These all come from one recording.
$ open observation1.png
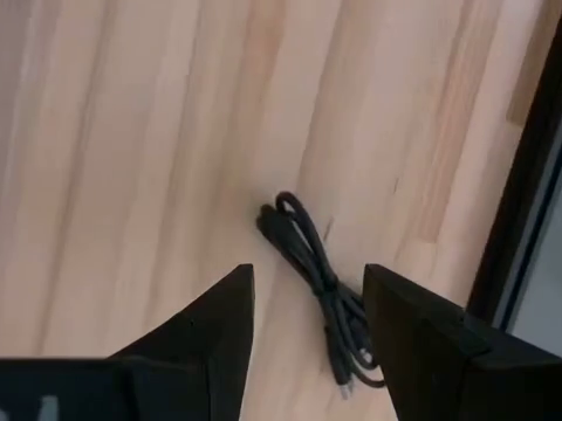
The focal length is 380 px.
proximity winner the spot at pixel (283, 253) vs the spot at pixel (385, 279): spot at pixel (385, 279)
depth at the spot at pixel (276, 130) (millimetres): 170
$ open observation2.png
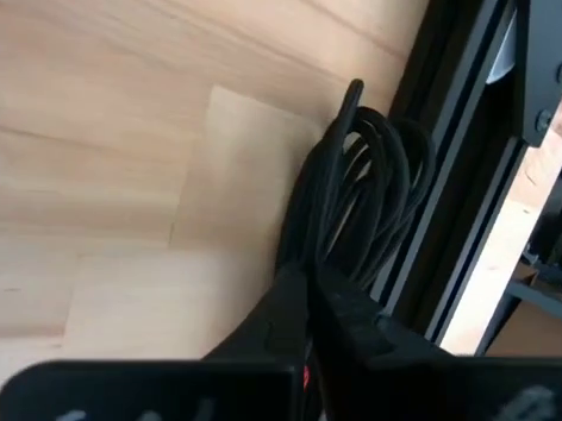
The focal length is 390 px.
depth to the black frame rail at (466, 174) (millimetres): 167
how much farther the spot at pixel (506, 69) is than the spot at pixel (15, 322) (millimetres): 53
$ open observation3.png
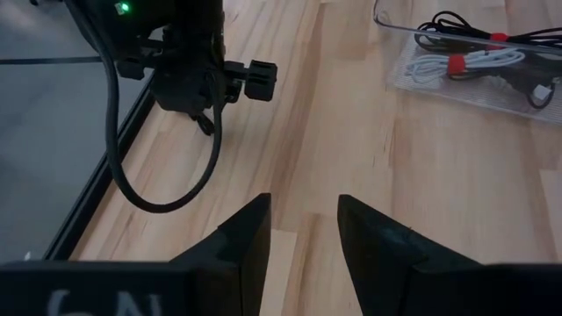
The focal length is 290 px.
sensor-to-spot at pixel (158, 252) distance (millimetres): 342
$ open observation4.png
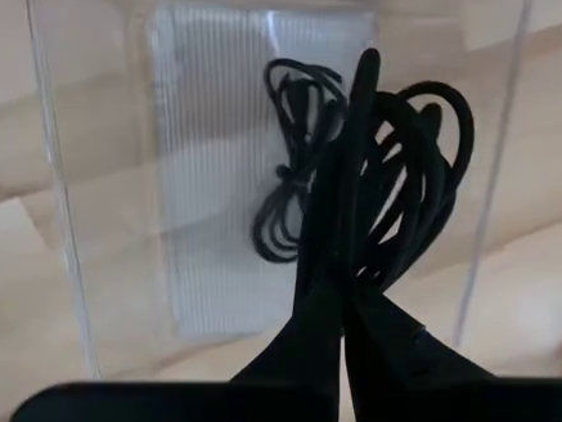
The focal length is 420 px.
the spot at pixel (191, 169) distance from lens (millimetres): 237
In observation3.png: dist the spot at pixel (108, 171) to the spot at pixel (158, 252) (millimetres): 162
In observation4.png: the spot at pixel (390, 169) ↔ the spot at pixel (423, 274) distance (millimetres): 185
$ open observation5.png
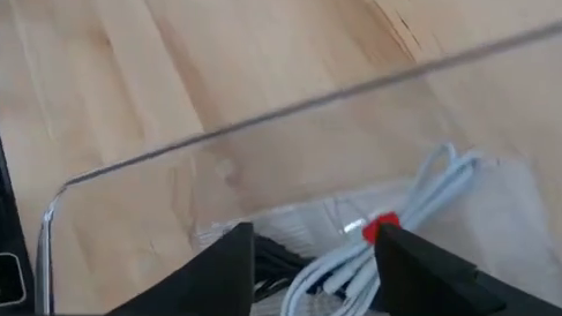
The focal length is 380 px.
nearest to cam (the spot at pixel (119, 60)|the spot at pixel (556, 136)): spot at pixel (556, 136)
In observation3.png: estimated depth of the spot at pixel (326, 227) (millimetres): 310
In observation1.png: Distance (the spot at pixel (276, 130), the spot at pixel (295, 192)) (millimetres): 30
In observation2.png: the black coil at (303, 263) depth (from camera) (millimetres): 106
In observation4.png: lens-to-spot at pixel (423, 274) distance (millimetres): 290
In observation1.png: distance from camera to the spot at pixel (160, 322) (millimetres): 169
